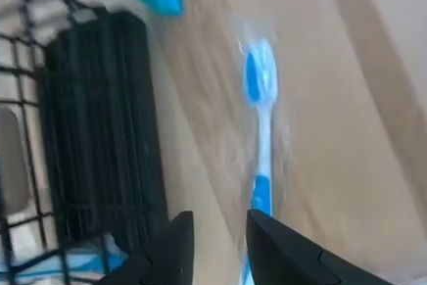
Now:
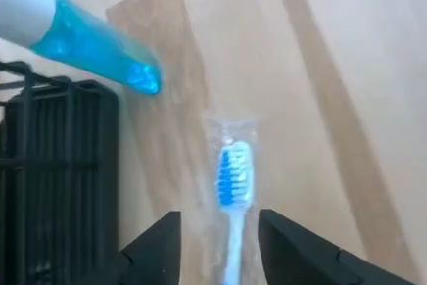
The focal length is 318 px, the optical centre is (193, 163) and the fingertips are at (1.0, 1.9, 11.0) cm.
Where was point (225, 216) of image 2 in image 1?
[254, 110]
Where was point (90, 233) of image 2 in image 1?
[135, 146]
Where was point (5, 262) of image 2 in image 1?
[65, 187]
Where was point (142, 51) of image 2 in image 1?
out of view
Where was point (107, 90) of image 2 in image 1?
[134, 17]
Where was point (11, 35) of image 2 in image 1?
out of view
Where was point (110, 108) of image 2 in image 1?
[138, 33]
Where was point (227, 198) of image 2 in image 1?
[255, 94]
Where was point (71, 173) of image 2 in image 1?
[113, 94]
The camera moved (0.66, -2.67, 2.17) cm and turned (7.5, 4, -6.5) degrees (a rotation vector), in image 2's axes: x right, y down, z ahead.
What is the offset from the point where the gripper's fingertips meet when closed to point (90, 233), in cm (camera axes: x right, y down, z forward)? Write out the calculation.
Same point in image 1: (135, 146)
Lens distortion: small
Without the rotation = (135, 146) rotated by (-7.5, -4, 6.5) degrees = (112, 180)
Parallax in y = 180 - 233 = -53 px
Pixels from centre = 180 - 163 = 17 px
Depth = (focal length * move down - pixels from centre * move ahead) / parallax = (318 * (-2.67) - 17 * 2.17) / (-53) = (-849.06 - 36.89) / (-53) = -885.95 / (-53) = 16.7 cm
Right of the camera = (x - centre x) * depth / focal length = (90 - 193) * 16.7 / 318 = -5.4 cm
Down from the camera = (y - centre y) * depth / focal length = (233 - 163) * 16.7 / 318 = 3.7 cm
From the fingertips = (right, down, depth) - fingertips = (-5.4, 3.7, 16.7) - (1.0, 1.9, 11.0) = (-6.4, 1.8, 5.7) cm
Would closing now pinch that exact spot? no
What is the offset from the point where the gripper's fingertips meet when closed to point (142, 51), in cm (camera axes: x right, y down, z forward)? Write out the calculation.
Same point in image 1: out of view, so can't triangulate
Estimated depth: about 15.6 cm
Right of the camera = (x - centre x) * depth / focal length = (142 - 193) * 15.6 / 318 = -2.5 cm
Down from the camera = (y - centre y) * depth / focal length = (51 - 163) * 15.6 / 318 = -5.5 cm
From the fingertips = (right, down, depth) - fingertips = (-2.5, -5.5, 15.6) - (1.0, 1.9, 11.0) = (-3.5, -7.4, 4.6) cm
Would closing now pinch that exact spot? no
